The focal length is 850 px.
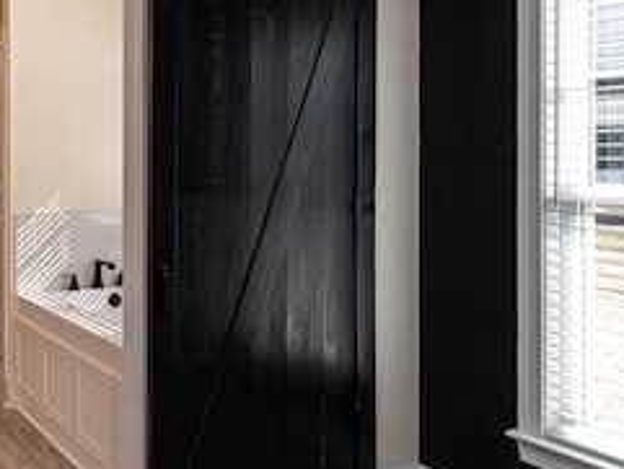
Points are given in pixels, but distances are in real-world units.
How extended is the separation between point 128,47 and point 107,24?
2130 millimetres

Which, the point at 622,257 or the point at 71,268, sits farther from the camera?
the point at 71,268

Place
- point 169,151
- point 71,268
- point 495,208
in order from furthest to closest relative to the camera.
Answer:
point 71,268 > point 495,208 > point 169,151

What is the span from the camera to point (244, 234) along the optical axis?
288 centimetres

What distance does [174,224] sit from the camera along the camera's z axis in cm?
271

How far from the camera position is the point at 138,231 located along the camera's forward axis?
273 centimetres

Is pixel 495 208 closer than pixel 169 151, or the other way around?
pixel 169 151

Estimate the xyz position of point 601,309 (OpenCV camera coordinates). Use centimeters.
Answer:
(87, 23, 289)

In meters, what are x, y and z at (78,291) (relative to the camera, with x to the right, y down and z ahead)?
(-1.27, 0.31, 4.48)

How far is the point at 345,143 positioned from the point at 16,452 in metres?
2.20

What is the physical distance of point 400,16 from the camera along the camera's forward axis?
3.38 metres

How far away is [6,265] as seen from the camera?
15.3 feet

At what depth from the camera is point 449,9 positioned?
130 inches

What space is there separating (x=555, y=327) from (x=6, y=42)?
3.08 metres

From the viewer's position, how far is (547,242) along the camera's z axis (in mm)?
3001

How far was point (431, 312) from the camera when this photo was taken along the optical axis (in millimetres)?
3447

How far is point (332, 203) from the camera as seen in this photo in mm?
3106

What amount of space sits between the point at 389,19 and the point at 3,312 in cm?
284

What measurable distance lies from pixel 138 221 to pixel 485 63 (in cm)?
136

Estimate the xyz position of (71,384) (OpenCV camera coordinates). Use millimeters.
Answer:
(-1102, 688, 3768)

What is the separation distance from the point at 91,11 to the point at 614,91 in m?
2.90

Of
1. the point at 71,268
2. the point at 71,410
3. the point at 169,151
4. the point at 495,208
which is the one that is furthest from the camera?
the point at 71,268

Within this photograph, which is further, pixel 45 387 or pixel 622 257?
pixel 45 387
